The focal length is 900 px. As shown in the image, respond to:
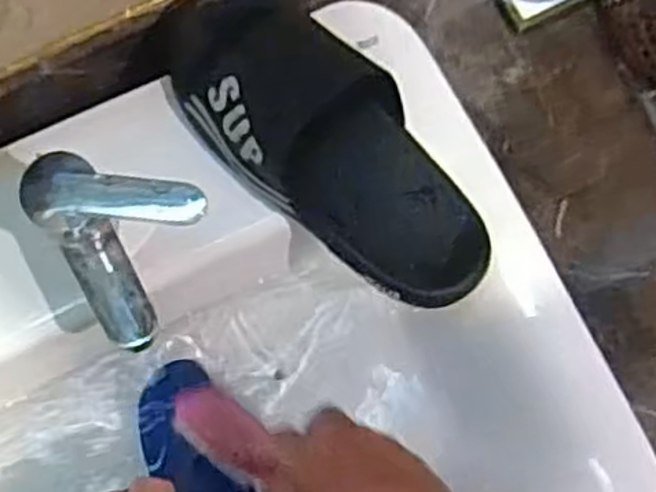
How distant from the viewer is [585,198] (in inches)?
29.96

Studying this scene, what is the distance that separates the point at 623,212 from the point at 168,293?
14.80 inches

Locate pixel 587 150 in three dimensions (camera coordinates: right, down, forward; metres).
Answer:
(0.213, -0.075, 0.772)

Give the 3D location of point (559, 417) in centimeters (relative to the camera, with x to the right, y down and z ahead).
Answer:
(16.1, 12.1, 62.8)

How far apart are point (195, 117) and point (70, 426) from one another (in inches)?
9.97

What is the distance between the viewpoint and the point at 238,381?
701 millimetres

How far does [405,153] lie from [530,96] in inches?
8.27

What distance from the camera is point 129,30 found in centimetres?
66.7

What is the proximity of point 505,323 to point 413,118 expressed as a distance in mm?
161

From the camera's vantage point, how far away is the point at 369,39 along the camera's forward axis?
666mm

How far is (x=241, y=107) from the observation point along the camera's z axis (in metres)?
0.584

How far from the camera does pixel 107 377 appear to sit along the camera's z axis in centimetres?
68.4

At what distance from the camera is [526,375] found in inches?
25.17

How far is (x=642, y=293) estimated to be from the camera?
74.4 cm

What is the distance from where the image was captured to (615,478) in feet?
1.984

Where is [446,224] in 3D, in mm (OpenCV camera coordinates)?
(78, -12, 614)

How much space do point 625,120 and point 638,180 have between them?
0.055m

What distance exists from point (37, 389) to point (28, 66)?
236mm
